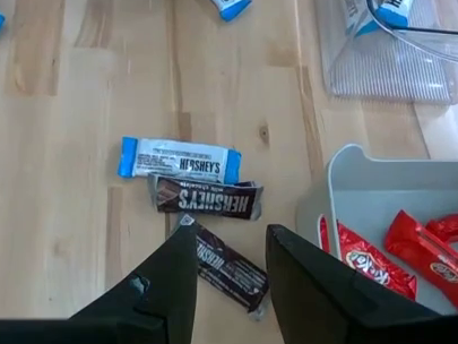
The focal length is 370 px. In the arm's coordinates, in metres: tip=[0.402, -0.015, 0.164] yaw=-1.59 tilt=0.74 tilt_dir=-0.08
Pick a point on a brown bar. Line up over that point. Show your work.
Brown bar: pixel (230, 272)
Going straight down, the gripper lands at: (207, 294)
Error right in the image ~ 0.016 m
Error up in the image ~ 0.015 m
Image right, in the arm's axes = (cos(yaw), sin(yaw)) = (cos(-1.59), sin(-1.59)) = (-0.019, -1.000)
Image up, in the arm's axes = (-sin(yaw), cos(yaw)) = (1.000, -0.019)
Move = error right * image right + error up * image up = 0.016 * (-0.019, -1.000) + 0.015 * (1.000, -0.019) = (0.015, -0.016) m
Goal = tip + move = (0.402, -0.015) + (0.015, -0.016) = (0.417, -0.031) m
Distance to move = sqrt(0.015**2 + (-0.016)**2) = 0.022 m
Lined up already (within 0.02 m)? 0.022 >= 0.02, so no
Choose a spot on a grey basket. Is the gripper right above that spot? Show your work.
Grey basket: pixel (433, 225)
Going straight down, the gripper lands at: (207, 294)
Error right in the image ~ 0.169 m
Error up in the image ~ 0.049 m
Image right, in the arm's axes = (cos(yaw), sin(yaw)) = (cos(-1.59), sin(-1.59)) = (-0.019, -1.000)
Image up, in the arm's axes = (-sin(yaw), cos(yaw)) = (1.000, -0.019)
Move = error right * image right + error up * image up = 0.169 * (-0.019, -1.000) + 0.049 * (1.000, -0.019) = (0.046, -0.170) m
Goal = tip + move = (0.402, -0.015) + (0.046, -0.170) = (0.448, -0.185) m
Distance to move = sqrt(0.046**2 + (-0.170)**2) = 0.176 m
Lined up (within 0.02 m)? 0.176 >= 0.02, so no
